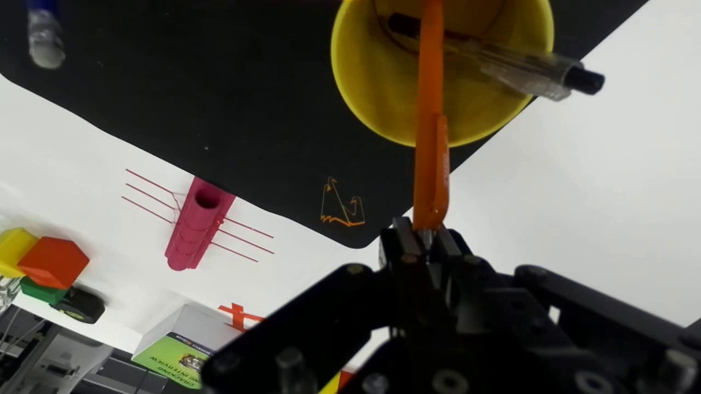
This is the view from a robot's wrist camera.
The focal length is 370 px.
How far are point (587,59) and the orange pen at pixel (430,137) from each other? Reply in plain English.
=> Straight-line distance, point (587,59) to the orange pen at pixel (430,137): 0.143 m.
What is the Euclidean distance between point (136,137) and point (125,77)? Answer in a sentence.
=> The segment joining point (136,137) and point (125,77) has a length of 0.063 m.
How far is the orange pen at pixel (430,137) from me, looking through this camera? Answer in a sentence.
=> The z-distance from the camera to the orange pen at pixel (430,137) is 0.155 m.
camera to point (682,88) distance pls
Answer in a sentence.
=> From the viewpoint of this photo, point (682,88) is 0.227 m away.
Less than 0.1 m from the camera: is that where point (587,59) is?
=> no
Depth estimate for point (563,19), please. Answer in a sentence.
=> The range from the camera to point (563,19) is 0.212 m.
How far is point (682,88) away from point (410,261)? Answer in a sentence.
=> The vector from point (682,88) to point (410,261) has a length of 0.228 m.
